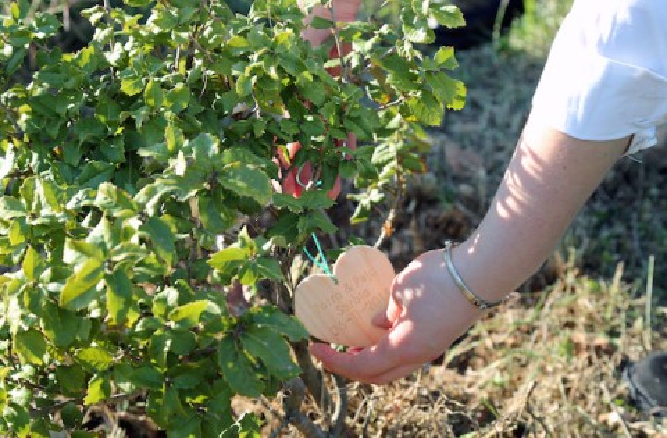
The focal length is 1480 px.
**Question:** how wide is the wooden heart, more than 0.07 m? (Y/N)
**Answer:** Y

